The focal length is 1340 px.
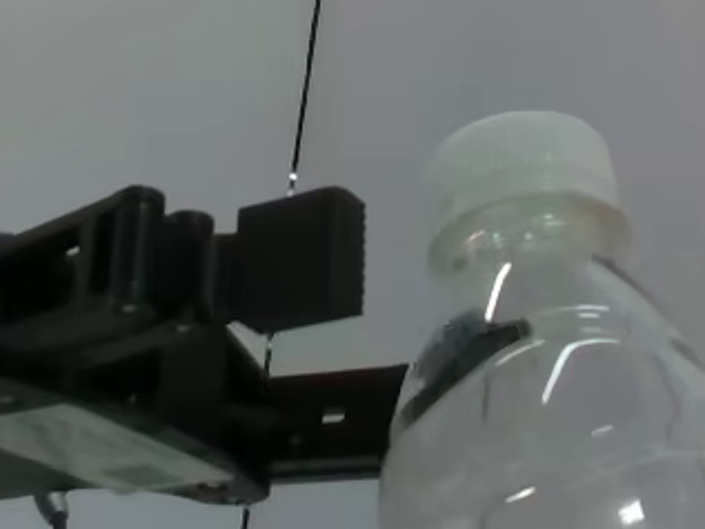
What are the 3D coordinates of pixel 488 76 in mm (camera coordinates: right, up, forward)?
(76, 105, 761)

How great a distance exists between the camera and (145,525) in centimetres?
86.0

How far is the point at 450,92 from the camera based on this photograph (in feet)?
2.576

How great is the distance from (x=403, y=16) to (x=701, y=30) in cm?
24.1

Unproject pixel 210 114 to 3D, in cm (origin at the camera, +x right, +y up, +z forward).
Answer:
(-9.4, 9.9, 88.6)

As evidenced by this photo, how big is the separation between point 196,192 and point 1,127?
0.136m

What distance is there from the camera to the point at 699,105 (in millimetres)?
632

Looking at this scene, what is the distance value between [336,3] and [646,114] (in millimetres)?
305

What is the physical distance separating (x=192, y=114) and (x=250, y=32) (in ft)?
0.235

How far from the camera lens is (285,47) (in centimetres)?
91.6

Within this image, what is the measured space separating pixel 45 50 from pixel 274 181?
178 mm

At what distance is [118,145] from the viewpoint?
33.47 inches

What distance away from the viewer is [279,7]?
35.99 inches

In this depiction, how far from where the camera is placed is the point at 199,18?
0.882 metres

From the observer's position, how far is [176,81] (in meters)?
0.873

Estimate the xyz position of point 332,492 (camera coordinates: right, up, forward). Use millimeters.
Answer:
(-12, -139, 816)

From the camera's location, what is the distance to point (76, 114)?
83.5cm
